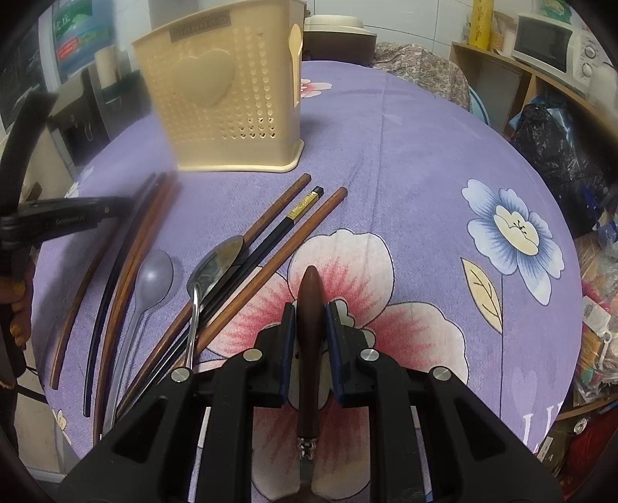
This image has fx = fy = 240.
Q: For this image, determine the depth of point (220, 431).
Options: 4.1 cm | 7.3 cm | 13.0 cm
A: 4.1 cm
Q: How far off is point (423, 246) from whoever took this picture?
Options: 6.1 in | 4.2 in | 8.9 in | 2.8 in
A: 6.1 in
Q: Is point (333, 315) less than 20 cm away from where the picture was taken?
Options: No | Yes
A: Yes
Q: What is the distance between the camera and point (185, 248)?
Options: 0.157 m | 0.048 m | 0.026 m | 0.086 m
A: 0.157 m
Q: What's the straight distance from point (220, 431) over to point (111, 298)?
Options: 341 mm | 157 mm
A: 157 mm
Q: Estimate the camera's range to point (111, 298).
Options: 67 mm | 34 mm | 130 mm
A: 130 mm
